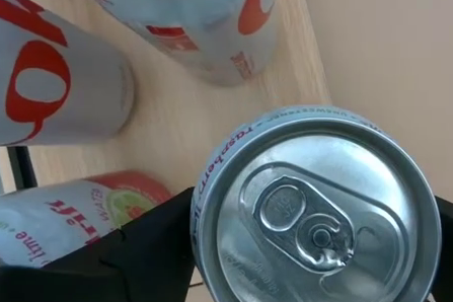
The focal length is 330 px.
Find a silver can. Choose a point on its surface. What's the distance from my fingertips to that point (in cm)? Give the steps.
Where the fingertips would meet: pixel (304, 203), depth ≈ 11.0 cm
Silver can: pixel (316, 229), depth ≈ 7.9 cm
Ahead = object depth - fingertip depth = 7.9 - 11.0 = -3.1 cm
Right of the fingertips ≈ 0.0 cm
Down from the fingertips ≈ 0.1 cm
Total distance = √(ahead² + right² + down²) = √((-3.1)² + 0.0² + 0.1²) = 3.1 cm
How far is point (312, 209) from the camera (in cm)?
7.9
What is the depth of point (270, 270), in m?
0.080
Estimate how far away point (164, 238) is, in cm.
7.5
